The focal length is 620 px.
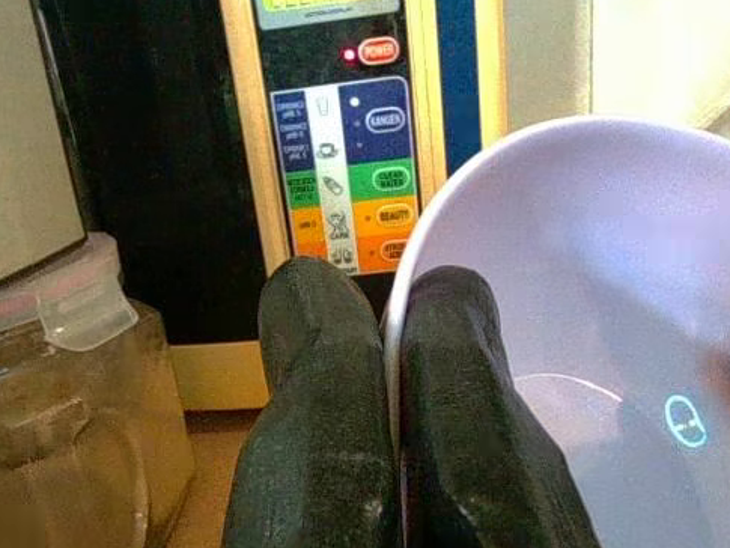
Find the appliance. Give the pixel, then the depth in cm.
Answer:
(365, 124), 30.8 cm

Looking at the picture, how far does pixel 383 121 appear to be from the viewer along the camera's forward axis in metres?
0.31

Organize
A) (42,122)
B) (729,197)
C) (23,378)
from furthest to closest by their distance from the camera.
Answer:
(42,122) → (23,378) → (729,197)

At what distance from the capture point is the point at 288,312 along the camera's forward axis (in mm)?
93

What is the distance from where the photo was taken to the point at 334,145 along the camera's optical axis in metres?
0.31

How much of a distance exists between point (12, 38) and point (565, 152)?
0.21m

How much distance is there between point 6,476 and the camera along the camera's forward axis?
208mm

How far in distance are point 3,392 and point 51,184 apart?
3.39 inches

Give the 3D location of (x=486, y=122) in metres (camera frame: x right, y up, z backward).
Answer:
(0.061, 0.076, -0.311)

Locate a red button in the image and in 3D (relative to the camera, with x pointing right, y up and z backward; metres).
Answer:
(378, 50), at (0.006, 0.108, -0.298)

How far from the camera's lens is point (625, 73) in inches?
18.27

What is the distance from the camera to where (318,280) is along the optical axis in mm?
98

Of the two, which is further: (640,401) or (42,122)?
(42,122)

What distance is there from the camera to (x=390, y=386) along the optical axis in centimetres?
8.0

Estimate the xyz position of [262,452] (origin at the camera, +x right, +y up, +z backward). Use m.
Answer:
(-0.011, -0.018, -0.062)

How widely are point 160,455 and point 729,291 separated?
0.23 m

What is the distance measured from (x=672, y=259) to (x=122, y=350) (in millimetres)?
195

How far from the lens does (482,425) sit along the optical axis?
63 millimetres

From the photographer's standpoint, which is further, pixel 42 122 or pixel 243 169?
pixel 243 169
